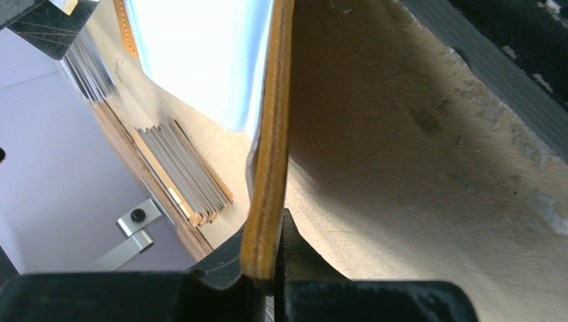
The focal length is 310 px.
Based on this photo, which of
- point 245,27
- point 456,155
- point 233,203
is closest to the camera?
point 456,155

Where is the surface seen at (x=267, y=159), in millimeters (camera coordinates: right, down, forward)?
(-4, 0, 75)

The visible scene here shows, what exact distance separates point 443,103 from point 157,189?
1.528ft

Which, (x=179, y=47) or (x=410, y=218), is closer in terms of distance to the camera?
(x=410, y=218)

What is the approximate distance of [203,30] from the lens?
116 millimetres

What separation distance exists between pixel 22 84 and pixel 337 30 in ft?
3.149

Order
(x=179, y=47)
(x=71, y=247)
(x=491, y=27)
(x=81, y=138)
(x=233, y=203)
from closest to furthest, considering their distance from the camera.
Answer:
(x=491, y=27) < (x=179, y=47) < (x=233, y=203) < (x=71, y=247) < (x=81, y=138)

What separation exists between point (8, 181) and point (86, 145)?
0.162m

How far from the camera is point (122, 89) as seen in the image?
1.139 feet

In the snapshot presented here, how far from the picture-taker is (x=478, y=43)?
64mm

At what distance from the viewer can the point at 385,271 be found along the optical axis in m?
0.139

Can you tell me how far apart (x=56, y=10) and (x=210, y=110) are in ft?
0.224

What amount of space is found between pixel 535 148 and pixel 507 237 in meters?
0.030

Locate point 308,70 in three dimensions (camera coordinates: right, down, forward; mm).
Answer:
(9, -32, 110)

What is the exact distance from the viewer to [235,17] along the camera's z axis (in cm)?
10.6

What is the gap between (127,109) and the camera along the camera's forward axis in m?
0.382

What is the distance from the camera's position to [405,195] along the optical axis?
0.344ft

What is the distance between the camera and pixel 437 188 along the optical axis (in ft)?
0.305

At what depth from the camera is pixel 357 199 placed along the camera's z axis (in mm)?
126

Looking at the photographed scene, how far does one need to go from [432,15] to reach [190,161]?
21.8 cm

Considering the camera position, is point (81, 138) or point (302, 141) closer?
point (302, 141)

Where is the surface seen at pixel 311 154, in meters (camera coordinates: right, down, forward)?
(0.012, -0.003, 0.134)

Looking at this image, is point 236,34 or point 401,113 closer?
point 401,113
